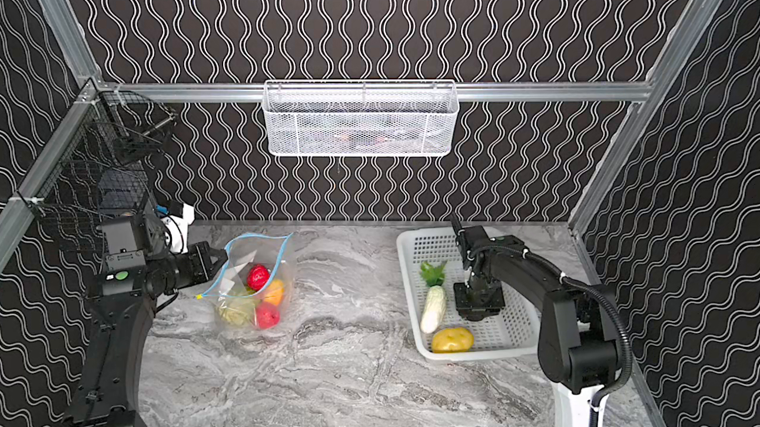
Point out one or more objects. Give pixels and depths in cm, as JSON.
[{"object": "yellow toy potato", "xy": [447, 340], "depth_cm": 93.5}, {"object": "aluminium back horizontal bar", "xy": [109, 93], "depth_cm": 92.6}]
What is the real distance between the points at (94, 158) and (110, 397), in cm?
72.3
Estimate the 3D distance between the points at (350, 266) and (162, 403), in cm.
53.8
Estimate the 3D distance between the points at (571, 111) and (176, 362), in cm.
106.0
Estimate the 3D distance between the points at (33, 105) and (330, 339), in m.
0.720
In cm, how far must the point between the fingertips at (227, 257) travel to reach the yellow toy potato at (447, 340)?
48.5
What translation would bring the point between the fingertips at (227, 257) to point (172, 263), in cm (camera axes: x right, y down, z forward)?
-5.5, 1.3, -12.1
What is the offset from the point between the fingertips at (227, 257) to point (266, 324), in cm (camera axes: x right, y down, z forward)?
4.7, 14.3, 14.6
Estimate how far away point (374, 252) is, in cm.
116.9
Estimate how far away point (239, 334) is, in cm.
101.0
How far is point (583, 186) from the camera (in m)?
1.171
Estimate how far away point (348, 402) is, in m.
0.911
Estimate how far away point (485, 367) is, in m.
0.961
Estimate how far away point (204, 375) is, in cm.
94.7
